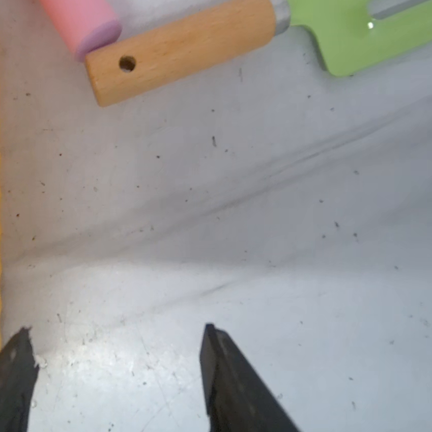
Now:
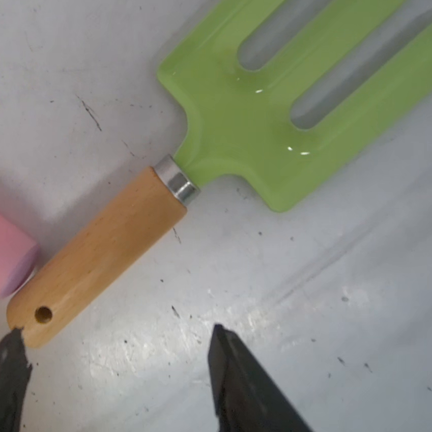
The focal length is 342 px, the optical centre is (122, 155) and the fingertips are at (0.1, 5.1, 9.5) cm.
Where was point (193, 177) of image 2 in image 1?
[290, 13]
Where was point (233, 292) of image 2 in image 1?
[269, 140]
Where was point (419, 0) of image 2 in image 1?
out of view
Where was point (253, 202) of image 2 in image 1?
[312, 68]
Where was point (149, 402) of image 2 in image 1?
[157, 222]
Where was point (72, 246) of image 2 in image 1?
[166, 26]
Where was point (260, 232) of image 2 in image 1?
[309, 95]
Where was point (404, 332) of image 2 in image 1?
[391, 213]
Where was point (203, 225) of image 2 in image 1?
[265, 73]
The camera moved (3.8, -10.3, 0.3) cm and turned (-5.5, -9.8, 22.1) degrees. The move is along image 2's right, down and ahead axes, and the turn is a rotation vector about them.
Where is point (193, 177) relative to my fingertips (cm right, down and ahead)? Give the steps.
In image 1: (290, 13)
Lens distortion: small
Without the rotation = (290, 13) rotated by (5.5, 9.8, -22.1) degrees = (295, -117)
Disparity in y = -117 − 177 = -294 px
Pixels from centre = -117 − 155 = -272 px
Depth = (focal length × move down − pixels from centre × move ahead) ÷ disparity = (342 × (-10.3) − (-272) × 0.3) ÷ (-294) = (-3522.6 − (-81.6)) ÷ (-294) = -3441 ÷ (-294) = 11.7 cm
Right of the camera = (x − centre x) × depth ÷ focal length = (193 − 122) × 11.7 ÷ 342 = 2.4 cm
Down from the camera = (y − centre y) × depth ÷ focal length = (177 − 155) × 11.7 ÷ 342 = 0.8 cm
Offset = (right, down, depth) − fingertips = (2.4, 0.8, 11.7) − (0.1, 5.1, 9.5) = (2.3, -4.3, 2.2) cm
Between the fingers? no
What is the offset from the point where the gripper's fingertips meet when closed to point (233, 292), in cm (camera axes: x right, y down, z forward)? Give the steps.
In image 1: (269, 140)
Lens distortion: small
Without the rotation = (269, 140) rotated by (5.5, 9.8, -22.1) degrees = (321, 32)
Disparity in y = 32 − 292 = -260 px
Pixels from centre = 32 − 155 = -123 px
Depth = (focal length × move down − pixels from centre × move ahead) ÷ disparity = (342 × (-10.3) − (-123) × 0.3) ÷ (-260) = (-3522.6 − (-36.9)) ÷ (-260) = -3485.7 ÷ (-260) = 13.4 cm
Right of the camera ≈ 4.3 cm
Down from the camera ≈ 5.0 cm
Offset = (right, down, depth) − fingertips = (4.3, 5.0, 13.4) − (0.1, 5.1, 9.5) = (4.2, -0.1, 3.9) cm
Between the fingers? no
